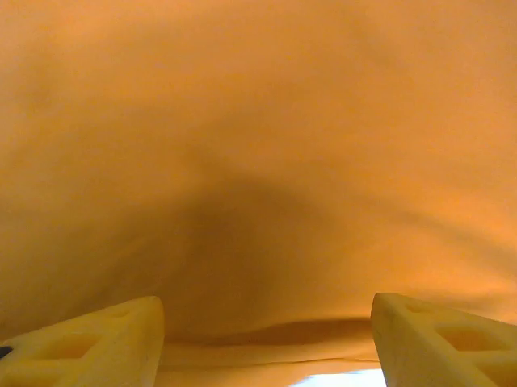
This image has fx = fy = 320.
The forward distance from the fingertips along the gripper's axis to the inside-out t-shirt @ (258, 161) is 10.0 cm.
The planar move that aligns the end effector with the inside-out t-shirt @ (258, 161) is 0.4 cm left and 1.0 cm up.
